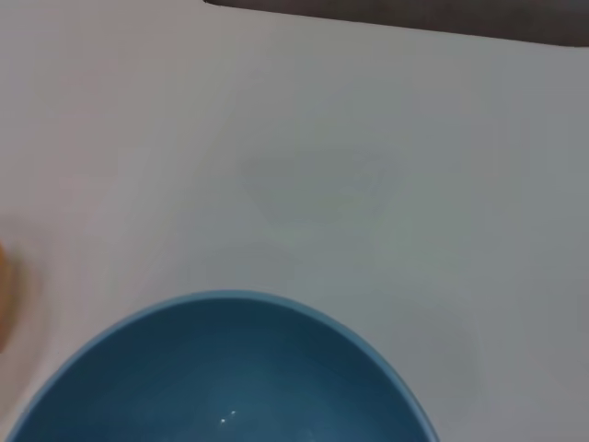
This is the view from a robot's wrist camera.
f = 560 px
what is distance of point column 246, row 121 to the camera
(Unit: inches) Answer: 17.4 inches
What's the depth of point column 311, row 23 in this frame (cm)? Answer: 51.4 centimeters
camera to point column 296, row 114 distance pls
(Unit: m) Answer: 0.439 meters
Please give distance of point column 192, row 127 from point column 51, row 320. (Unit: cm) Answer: 18.1 centimeters
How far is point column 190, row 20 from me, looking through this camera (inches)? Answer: 21.6 inches
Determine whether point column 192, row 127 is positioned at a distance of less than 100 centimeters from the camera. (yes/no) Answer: yes
